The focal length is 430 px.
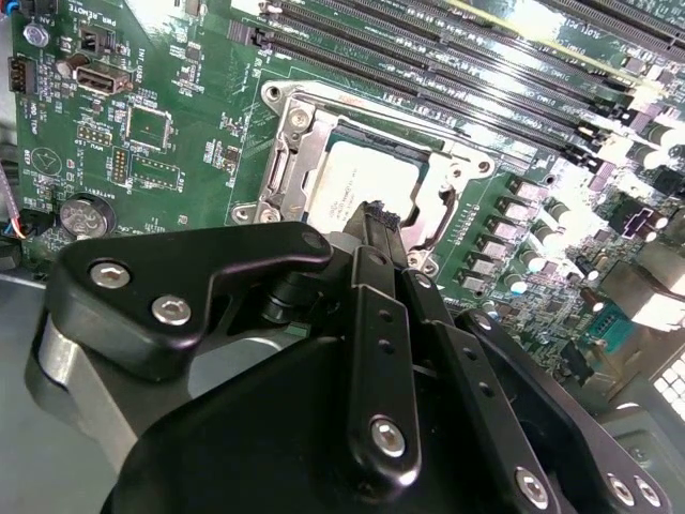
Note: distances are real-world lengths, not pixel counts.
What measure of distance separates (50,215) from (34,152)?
0.096ft

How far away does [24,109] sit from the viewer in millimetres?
168

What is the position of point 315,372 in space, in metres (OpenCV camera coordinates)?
(-0.005, 0.023, 0.081)

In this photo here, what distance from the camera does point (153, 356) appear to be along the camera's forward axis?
2.68 inches

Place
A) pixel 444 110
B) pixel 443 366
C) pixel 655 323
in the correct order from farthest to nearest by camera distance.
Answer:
pixel 655 323 > pixel 444 110 > pixel 443 366

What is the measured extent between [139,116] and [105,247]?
0.114m

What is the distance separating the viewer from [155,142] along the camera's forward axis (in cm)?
17.6

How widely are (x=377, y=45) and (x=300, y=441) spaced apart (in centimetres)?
14.0

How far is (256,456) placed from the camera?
6.1 cm

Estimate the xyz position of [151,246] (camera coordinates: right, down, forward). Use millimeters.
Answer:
(-38, -1, 84)

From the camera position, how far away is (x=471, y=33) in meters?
0.155

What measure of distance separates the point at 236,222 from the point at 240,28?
0.273 feet

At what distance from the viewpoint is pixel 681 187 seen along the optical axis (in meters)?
0.176

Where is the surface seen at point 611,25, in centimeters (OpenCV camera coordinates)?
(9.9, -8.3, 15.3)

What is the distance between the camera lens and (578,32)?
15.6 centimetres

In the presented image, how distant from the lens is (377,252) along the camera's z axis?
133 mm

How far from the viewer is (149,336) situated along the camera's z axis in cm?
6.7

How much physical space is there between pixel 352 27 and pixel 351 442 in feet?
0.465

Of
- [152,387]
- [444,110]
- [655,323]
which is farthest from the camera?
[655,323]

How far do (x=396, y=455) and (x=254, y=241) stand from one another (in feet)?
0.194

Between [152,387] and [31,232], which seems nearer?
[152,387]

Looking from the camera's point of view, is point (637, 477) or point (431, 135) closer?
point (637, 477)

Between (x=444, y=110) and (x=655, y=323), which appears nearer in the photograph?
(x=444, y=110)
